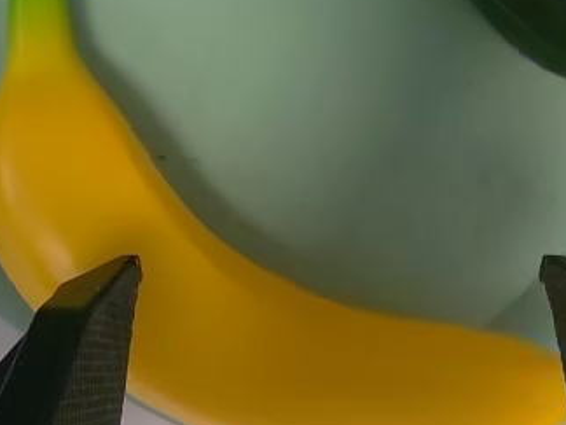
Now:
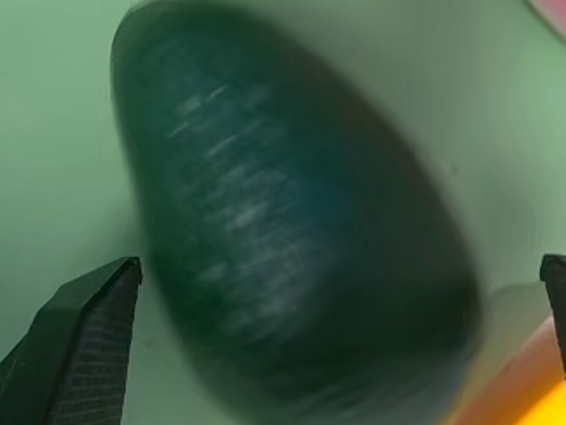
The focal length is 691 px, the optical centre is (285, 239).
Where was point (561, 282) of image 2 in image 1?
on the gripper
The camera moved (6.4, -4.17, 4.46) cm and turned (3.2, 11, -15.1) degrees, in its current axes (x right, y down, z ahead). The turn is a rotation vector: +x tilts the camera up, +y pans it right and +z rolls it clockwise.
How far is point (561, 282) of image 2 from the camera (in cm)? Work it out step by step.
Match in image 1: it moves with the camera, so can't triangulate
Depth ≈ 11.9 cm
